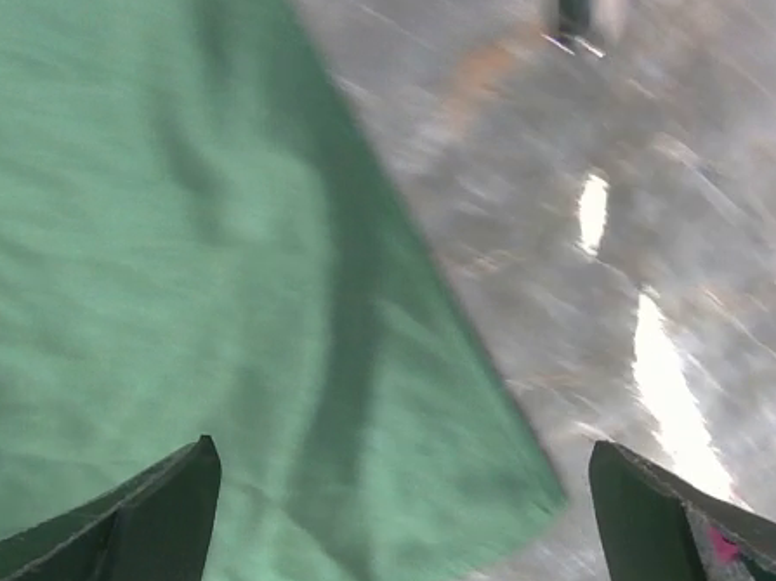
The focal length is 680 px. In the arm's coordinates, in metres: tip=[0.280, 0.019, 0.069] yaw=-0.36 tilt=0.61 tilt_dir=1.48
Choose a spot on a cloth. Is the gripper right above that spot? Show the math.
Cloth: pixel (139, 240)
Spot straight below the gripper: (439, 379)
Gap right in the picture ≈ -0.092 m
Gap up in the picture ≈ 0.040 m
Picture right, in the arm's axes = (cos(yaw), sin(yaw)) = (cos(-0.36), sin(-0.36)) = (0.936, -0.352)
Picture up, in the arm's axes = (-sin(yaw), cos(yaw)) = (0.352, 0.936)
Move = gap right · picture right + gap up · picture up = -0.092 · (0.936, -0.352) + 0.040 · (0.352, 0.936) = (-0.072, 0.070) m
Goal = tip + move = (0.280, 0.019) + (-0.072, 0.070) = (0.208, 0.089) m
Distance to move = √((-0.072)² + 0.070²) = 0.100 m
Lined up (within 0.02 m)? 0.100 ≥ 0.02, so no
